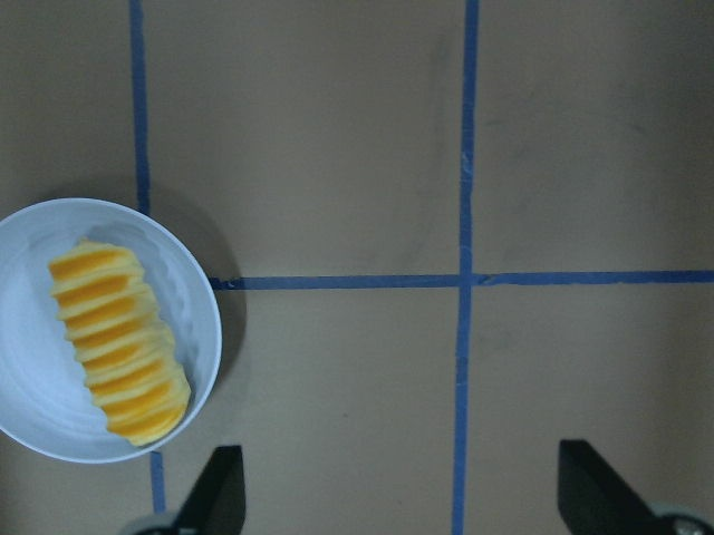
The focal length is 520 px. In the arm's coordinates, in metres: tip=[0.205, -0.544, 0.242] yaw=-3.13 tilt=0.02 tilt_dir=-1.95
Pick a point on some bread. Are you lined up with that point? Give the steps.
Bread: pixel (117, 333)
Where the gripper would land: (373, 319)
Offset right in the image ~ -0.180 m
Offset up in the image ~ 0.001 m
Image right, in the arm's axes = (cos(yaw), sin(yaw)) = (cos(-3.13), sin(-3.13)) = (-1.000, -0.012)
Image up, in the arm's axes = (-sin(yaw), cos(yaw)) = (0.012, -1.000)
Move = offset right * image right + offset up * image up = -0.180 * (-1.000, -0.012) + 0.001 * (0.012, -1.000) = (0.180, 0.001) m
Goal = tip + move = (0.205, -0.544) + (0.180, 0.001) = (0.385, -0.543) m
Length of the move = sqrt(0.180**2 + 0.001**2) = 0.180 m
Lined up (within 0.02 m)? 0.180 >= 0.02, so no
